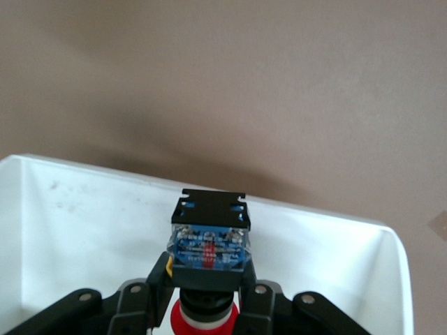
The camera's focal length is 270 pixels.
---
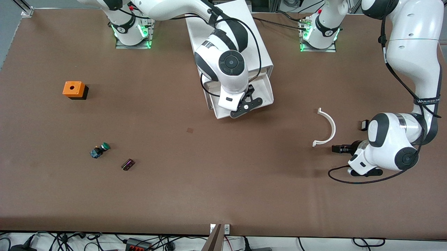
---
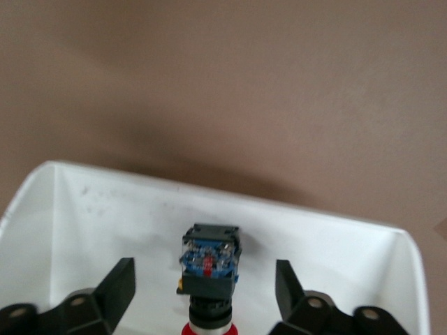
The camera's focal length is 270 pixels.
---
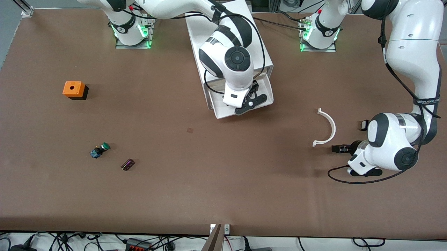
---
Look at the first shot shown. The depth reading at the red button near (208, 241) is 125 millimeters.
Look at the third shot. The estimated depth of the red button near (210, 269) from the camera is 173 millimeters.
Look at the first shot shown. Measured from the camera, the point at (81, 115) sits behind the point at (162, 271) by 202 millimeters.
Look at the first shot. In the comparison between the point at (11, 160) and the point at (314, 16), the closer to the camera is the point at (11, 160).
